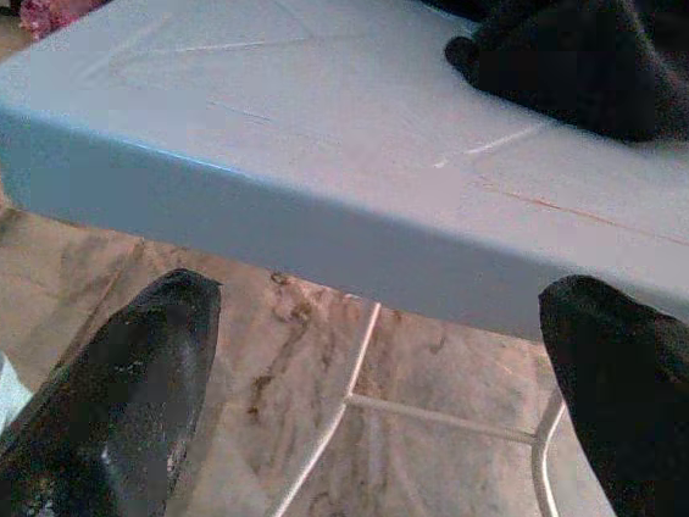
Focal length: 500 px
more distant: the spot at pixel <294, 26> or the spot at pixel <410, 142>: spot at pixel <294, 26>
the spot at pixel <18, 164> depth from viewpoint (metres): 0.178
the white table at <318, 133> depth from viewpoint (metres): 0.192
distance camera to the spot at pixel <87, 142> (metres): 0.168
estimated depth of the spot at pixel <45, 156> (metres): 0.174
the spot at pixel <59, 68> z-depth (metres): 0.184
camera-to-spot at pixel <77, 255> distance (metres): 1.064
